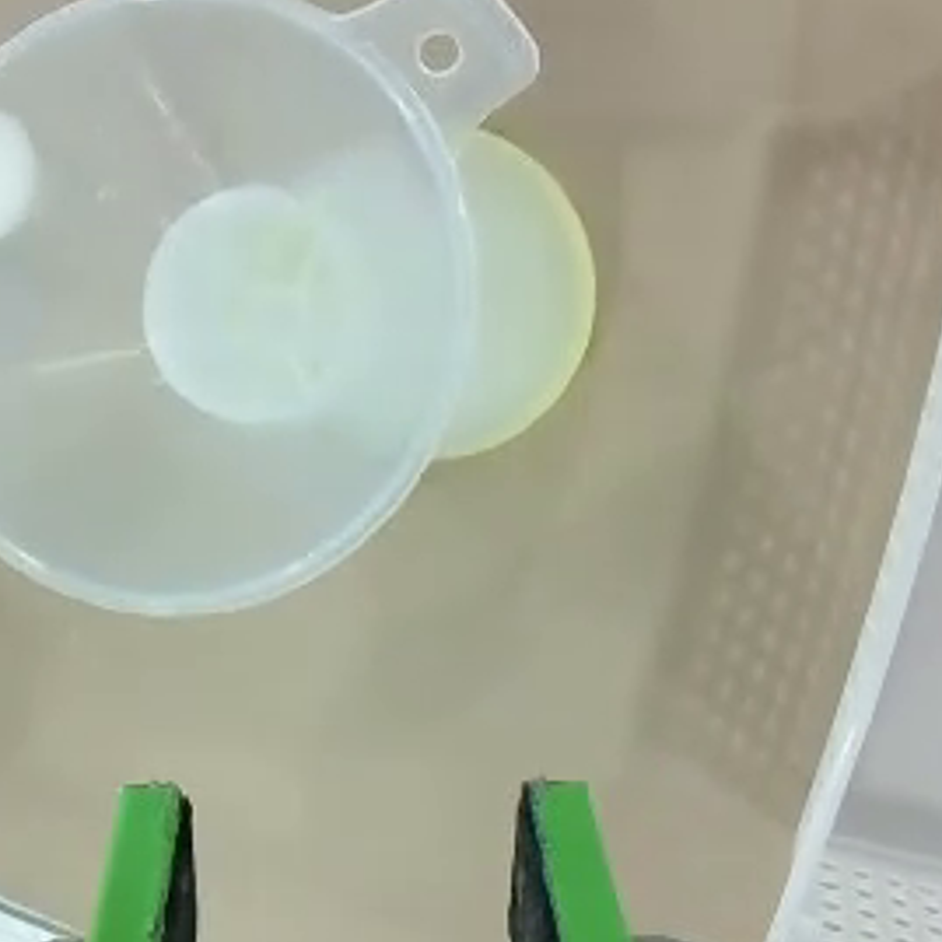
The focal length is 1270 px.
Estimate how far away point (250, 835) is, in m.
0.457
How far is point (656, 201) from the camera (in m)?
0.372
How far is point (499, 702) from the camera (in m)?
0.418
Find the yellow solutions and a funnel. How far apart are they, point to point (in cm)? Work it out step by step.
Yellow solutions: at (548, 306), depth ≈ 36.0 cm
Funnel: at (169, 292), depth ≈ 24.7 cm
Difference across the image ≈ 9.8 cm
Depth difference = 36.0 − 24.7 = 11.3 cm
Straight-line distance = √(difference across the image² + depth difference²) = √(9.8² + 11.3²) = 15.0 cm
